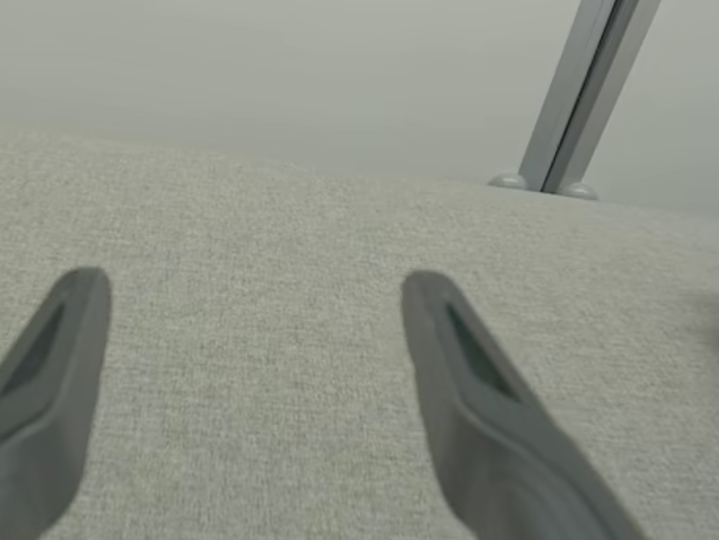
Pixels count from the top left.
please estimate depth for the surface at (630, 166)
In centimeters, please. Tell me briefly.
The surface at (630, 166) appears at a camera distance of 78.4 centimeters.
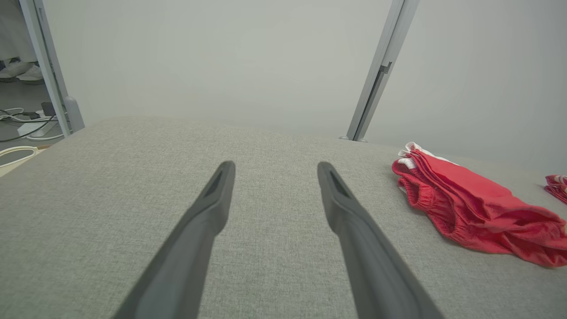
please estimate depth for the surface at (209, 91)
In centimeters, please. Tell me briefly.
The surface at (209, 91) appears at a camera distance of 72.2 centimeters.
